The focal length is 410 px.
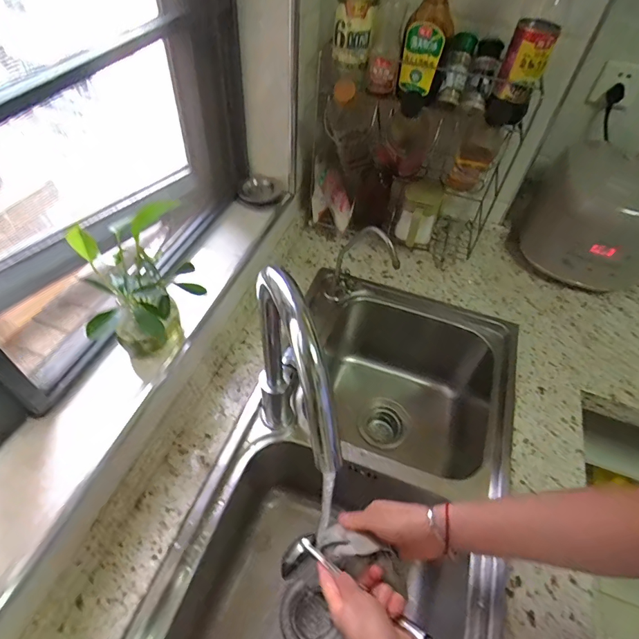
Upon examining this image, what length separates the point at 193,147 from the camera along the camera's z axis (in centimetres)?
73.1

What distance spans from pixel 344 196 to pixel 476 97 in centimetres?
29.1

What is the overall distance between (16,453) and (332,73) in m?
0.702

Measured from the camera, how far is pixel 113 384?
529mm

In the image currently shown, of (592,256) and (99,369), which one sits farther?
(592,256)

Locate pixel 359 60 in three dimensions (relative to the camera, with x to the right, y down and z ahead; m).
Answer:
(0.064, -0.417, 0.666)

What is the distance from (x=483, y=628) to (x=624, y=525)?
24.2cm

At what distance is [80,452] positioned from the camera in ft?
1.581

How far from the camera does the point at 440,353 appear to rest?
862 mm

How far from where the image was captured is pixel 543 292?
84.5 cm

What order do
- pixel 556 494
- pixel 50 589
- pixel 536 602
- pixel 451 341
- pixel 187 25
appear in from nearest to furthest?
pixel 556 494 < pixel 50 589 < pixel 536 602 < pixel 187 25 < pixel 451 341

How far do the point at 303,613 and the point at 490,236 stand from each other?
32.26 inches

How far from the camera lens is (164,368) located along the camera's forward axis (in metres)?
0.578

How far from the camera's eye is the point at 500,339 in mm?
762

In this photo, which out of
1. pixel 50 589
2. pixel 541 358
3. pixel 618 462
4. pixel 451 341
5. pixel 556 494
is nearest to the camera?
pixel 556 494

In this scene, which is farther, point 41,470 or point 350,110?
point 350,110

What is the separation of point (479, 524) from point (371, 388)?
479 mm

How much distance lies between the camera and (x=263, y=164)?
782 millimetres

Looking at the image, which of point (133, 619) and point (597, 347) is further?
point (597, 347)

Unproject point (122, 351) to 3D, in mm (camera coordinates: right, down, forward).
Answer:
(-260, 42, 546)

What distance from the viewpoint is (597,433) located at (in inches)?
37.36

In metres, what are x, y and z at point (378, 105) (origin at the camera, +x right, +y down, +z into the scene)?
(0.102, -0.370, 0.715)

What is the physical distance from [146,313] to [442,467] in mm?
659
